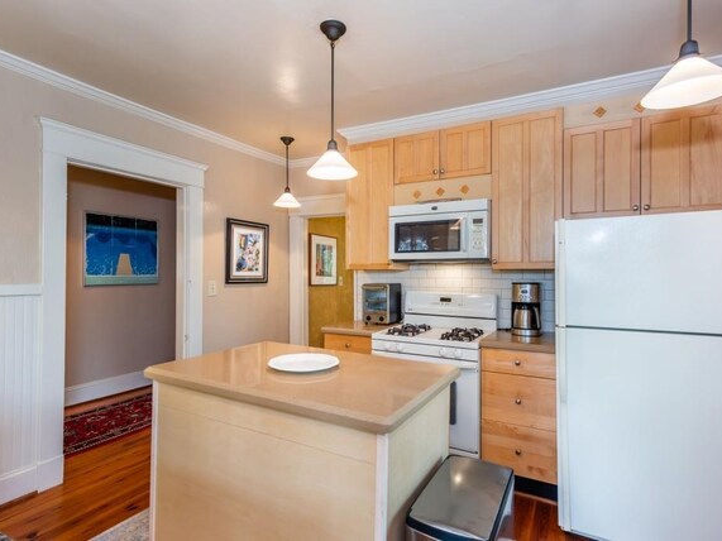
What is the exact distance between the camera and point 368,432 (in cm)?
115

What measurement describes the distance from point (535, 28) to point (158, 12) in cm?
179

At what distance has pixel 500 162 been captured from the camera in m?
2.72

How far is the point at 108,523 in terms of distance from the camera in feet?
7.10

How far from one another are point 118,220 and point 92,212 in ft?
0.81

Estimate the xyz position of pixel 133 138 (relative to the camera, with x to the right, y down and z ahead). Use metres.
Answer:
(-1.63, -0.95, 2.91)

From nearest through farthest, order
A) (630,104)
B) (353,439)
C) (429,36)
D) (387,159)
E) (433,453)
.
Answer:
(353,439), (433,453), (429,36), (630,104), (387,159)

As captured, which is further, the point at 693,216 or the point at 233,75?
the point at 233,75

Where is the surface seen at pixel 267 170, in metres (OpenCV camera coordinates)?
(-0.94, -1.01, 4.05)

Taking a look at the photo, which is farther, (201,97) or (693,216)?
(201,97)

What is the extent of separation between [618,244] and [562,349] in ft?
1.90

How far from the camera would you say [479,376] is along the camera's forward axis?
96.3 inches

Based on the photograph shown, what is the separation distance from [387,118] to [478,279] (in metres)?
1.45

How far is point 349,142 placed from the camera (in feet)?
11.3

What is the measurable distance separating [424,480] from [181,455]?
963mm

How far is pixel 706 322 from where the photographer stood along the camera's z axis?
1654mm

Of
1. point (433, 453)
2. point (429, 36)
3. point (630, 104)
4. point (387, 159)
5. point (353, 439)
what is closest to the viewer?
point (353, 439)

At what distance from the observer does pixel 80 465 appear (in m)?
2.78

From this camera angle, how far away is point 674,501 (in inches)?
67.5

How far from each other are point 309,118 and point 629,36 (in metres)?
2.08

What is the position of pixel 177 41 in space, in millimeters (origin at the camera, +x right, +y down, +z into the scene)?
(-946, -1186, 2093)

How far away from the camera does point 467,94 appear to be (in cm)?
266

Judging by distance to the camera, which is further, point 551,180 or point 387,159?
point 387,159
